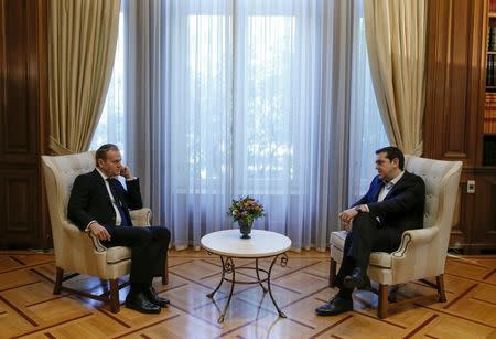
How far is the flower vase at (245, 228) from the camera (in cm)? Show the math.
Endpoints: (245, 221), (245, 238)
Physical size ≈ 11.3 cm
Size in the image = 238 − 221 = 17 px
Focal length ≈ 520 px
Distance from the camera = focal length × physical size / size in the image = 520 × 11.3 / 17 = 345.6 cm
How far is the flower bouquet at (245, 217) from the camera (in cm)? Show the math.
Endpoints: (262, 204), (241, 237)
Physical size ≈ 24.8 cm
Size in the image = √((262 − 241)² + (237 − 204)²) = 39 px
Distance from the camera = focal length × physical size / size in the image = 520 × 24.8 / 39 = 330.7 cm
